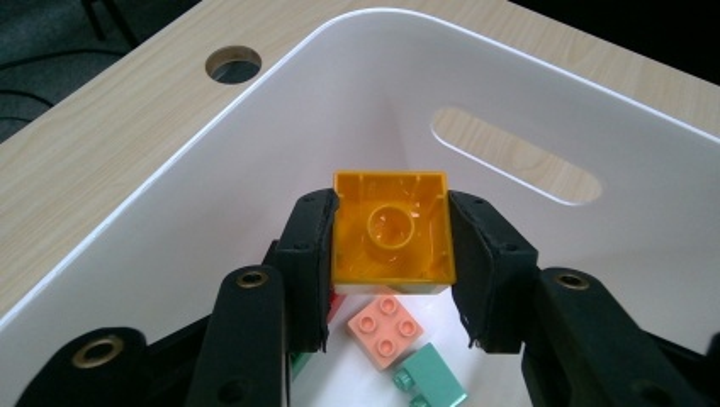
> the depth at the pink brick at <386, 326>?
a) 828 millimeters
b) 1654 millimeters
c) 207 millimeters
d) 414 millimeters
c
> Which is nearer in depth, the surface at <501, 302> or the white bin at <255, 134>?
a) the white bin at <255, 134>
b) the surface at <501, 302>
b
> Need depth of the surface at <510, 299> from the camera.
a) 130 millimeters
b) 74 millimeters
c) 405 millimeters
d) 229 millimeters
b
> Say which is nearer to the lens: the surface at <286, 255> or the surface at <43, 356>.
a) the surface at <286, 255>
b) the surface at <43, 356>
a
